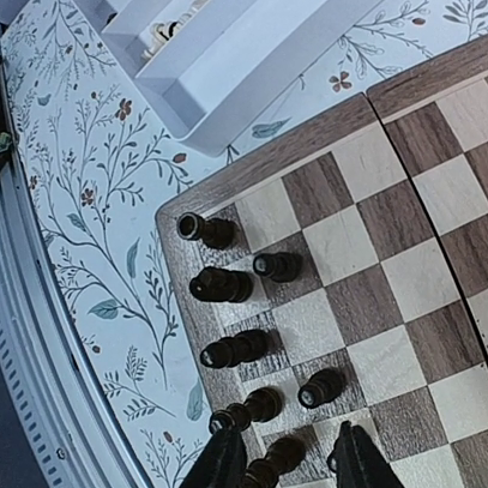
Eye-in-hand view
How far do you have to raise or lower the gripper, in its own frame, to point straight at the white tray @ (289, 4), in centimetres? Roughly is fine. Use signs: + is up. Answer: 12
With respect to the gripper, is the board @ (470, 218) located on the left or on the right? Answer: right
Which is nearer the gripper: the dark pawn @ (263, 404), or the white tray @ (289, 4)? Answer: dark pawn
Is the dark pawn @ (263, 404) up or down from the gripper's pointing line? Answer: down
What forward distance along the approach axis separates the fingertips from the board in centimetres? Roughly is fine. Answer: 10
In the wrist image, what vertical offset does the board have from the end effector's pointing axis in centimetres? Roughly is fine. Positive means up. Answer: 2
